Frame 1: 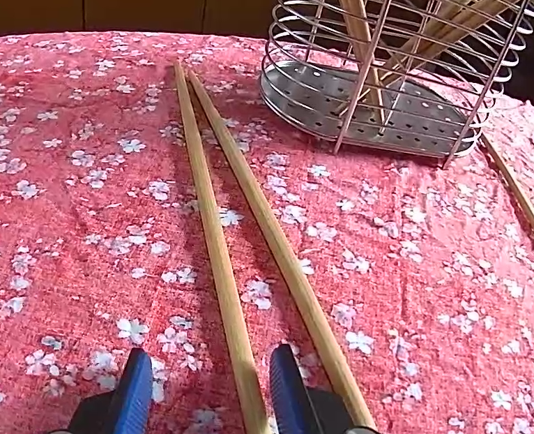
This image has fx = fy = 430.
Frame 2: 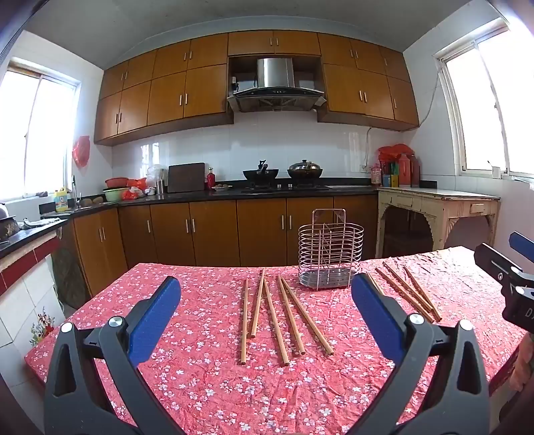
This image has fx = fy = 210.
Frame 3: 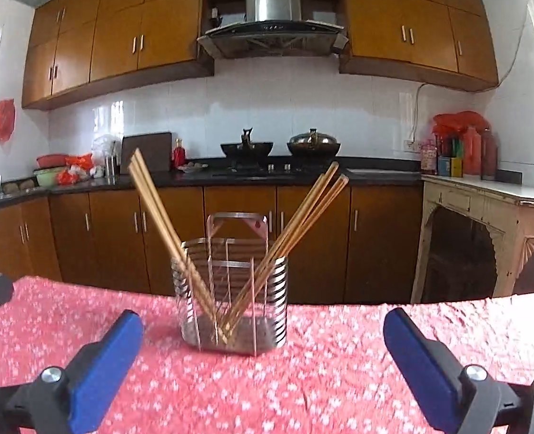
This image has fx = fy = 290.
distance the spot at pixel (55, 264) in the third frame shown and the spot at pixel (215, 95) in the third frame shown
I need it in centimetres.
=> about 164.0cm
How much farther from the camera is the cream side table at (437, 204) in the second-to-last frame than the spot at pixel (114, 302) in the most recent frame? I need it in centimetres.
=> 32.6cm
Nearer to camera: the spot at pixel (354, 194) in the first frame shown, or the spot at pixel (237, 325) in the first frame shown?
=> the spot at pixel (237, 325) in the first frame shown
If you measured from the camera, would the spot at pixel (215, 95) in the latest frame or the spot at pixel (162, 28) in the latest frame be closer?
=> the spot at pixel (162, 28) in the latest frame
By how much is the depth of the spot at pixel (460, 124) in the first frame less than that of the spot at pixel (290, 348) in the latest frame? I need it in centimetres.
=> 9.8cm
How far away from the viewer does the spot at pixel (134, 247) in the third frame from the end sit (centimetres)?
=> about 15.3cm
